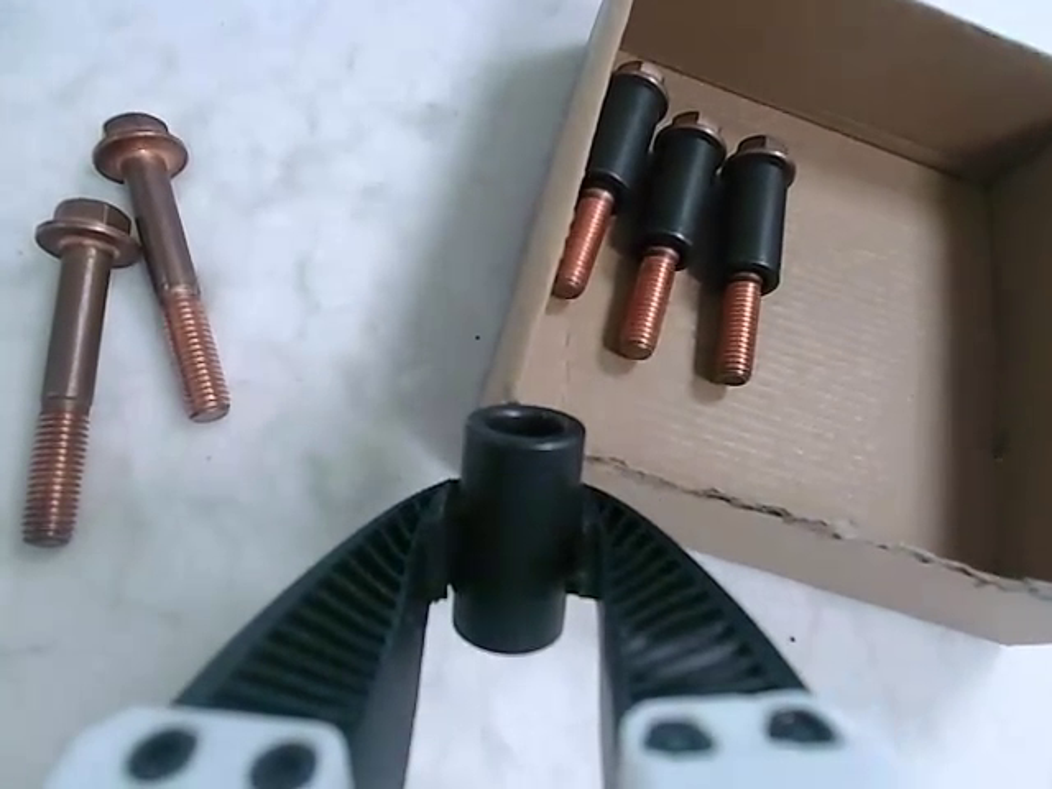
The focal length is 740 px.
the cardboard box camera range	0.215 m
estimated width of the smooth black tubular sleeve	0.020 m
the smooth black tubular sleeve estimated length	0.042 m
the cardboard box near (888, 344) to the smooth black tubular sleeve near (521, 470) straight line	0.147 m
